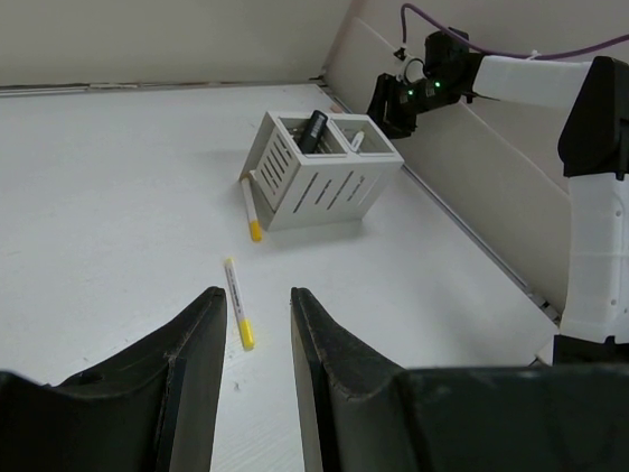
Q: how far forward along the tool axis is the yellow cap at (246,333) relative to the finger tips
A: 15.9 centimeters
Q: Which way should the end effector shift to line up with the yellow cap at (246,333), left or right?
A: left
